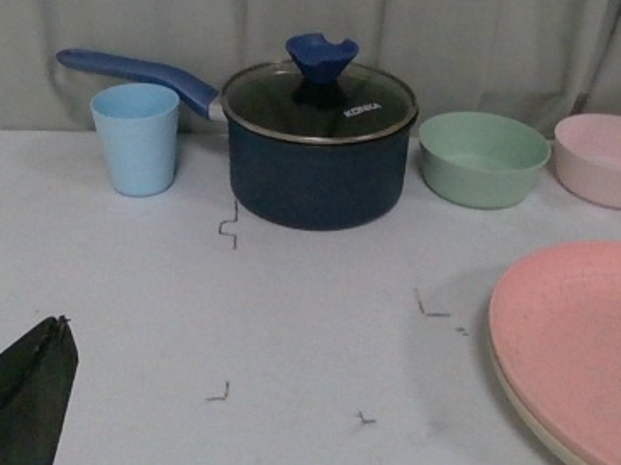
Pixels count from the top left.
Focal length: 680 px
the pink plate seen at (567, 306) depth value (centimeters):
47
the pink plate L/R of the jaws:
right
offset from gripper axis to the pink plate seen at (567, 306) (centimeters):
right: 20 / down: 24
